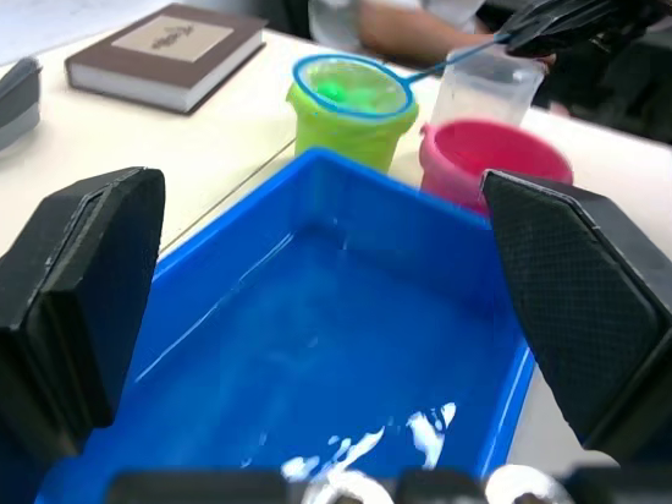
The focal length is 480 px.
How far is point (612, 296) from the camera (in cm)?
6.2
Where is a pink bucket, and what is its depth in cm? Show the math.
Location: (460, 149)
Endpoints: (423, 166), (569, 166)
Size in pixels = 569 - 423 = 146 px
True size ≈ 10.8 cm
Distance from the camera = focal length · true size / size in pixels = 480 · 10.8 / 146 = 35.5 cm
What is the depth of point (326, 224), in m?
0.368
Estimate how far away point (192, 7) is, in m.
0.716
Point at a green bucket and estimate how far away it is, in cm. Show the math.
Location: (362, 130)
Endpoints: (287, 97), (413, 122)
Size in pixels = √((413 - 287)² + (122 - 97)²) = 128 px
True size ≈ 10.3 cm
Distance from the camera = focal length · true size / size in pixels = 480 · 10.3 / 128 = 38.6 cm
